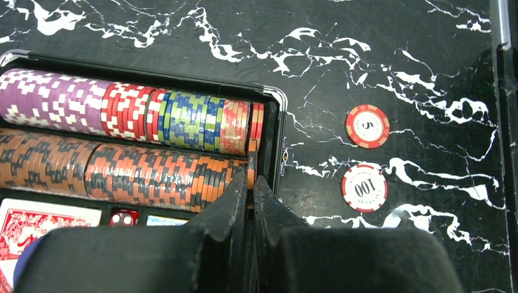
Prompt: is the poker chip near (x=368, y=126) over 20 millimeters wide
Response: yes

Prompt: Compute the depth of the poker chip near (x=368, y=126) in camera coordinates. Measure in millimeters.
Response: 231 millimeters

